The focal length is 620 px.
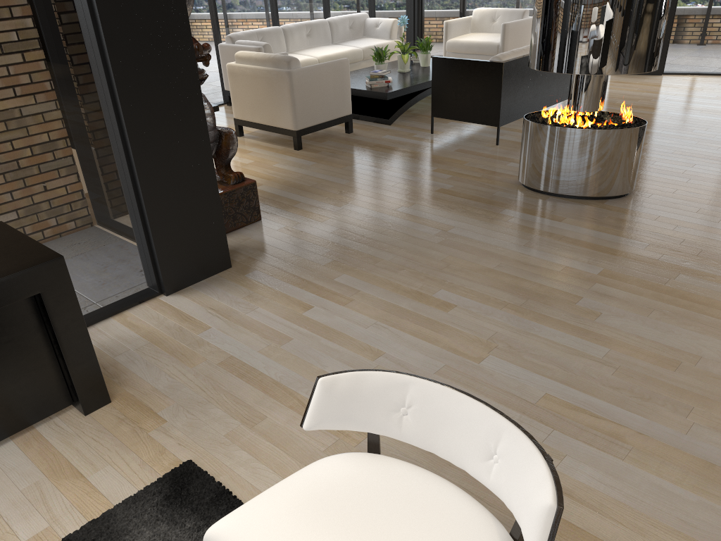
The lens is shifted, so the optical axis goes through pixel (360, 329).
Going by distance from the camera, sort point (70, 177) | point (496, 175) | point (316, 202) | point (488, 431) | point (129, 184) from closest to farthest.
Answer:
point (488, 431), point (70, 177), point (129, 184), point (316, 202), point (496, 175)

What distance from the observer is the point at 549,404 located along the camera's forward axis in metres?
2.70

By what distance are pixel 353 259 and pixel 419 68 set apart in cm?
479

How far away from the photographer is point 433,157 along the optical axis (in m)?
5.80

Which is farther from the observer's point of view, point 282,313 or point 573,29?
point 573,29

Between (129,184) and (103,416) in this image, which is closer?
(103,416)

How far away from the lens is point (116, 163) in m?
3.31

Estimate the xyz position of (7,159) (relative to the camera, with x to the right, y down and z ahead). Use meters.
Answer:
(-1.66, -0.80, 2.92)

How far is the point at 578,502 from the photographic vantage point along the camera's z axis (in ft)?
7.32

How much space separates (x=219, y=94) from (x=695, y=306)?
6.72 metres

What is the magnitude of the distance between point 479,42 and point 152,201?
656cm

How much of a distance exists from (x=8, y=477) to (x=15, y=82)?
177cm

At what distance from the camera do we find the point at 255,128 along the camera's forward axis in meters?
6.50

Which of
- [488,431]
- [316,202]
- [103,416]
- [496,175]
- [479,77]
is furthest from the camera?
[479,77]

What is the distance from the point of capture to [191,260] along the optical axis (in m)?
3.76

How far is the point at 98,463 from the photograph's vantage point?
8.25ft

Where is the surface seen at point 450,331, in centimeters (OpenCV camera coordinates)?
(47, 1, 324)

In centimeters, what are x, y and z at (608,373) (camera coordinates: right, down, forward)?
(114, 20, 287)

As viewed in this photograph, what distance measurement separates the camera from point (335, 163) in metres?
5.80

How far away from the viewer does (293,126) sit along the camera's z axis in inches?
240

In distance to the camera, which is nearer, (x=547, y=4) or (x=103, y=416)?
(x=103, y=416)

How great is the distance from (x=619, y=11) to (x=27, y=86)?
3533 millimetres

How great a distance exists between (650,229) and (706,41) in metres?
5.71
